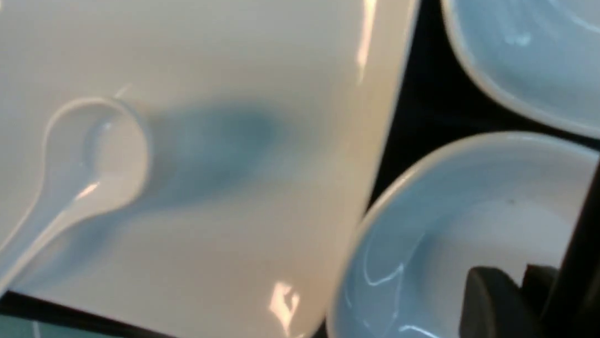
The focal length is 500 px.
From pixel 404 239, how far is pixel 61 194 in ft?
0.492

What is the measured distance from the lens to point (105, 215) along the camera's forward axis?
0.750 ft

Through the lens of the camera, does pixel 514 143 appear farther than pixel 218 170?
No

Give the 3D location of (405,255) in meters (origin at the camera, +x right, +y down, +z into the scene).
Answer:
(0.044, 0.036, 0.208)

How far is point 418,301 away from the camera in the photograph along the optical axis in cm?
21.4

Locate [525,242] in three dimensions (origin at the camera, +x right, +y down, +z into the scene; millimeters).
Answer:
(90, 29, 196)

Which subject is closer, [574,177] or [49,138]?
[574,177]

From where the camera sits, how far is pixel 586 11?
0.165 metres

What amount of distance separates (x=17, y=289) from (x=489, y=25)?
24.0cm

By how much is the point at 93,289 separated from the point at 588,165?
0.722ft

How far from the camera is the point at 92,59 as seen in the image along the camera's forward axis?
8.02 inches

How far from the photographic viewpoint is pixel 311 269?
0.218 m

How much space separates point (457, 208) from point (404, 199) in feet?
0.069

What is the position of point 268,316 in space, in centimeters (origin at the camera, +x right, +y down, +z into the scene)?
(-1.4, 6.8, 23.1)

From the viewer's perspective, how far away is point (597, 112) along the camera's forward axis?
0.175 m

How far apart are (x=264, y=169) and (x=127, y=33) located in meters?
0.073

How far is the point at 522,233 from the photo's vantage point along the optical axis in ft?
0.642

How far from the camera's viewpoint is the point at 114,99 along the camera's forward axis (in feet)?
0.674

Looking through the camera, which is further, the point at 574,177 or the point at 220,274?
the point at 220,274

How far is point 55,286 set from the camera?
0.246 meters

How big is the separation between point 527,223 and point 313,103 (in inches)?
3.79
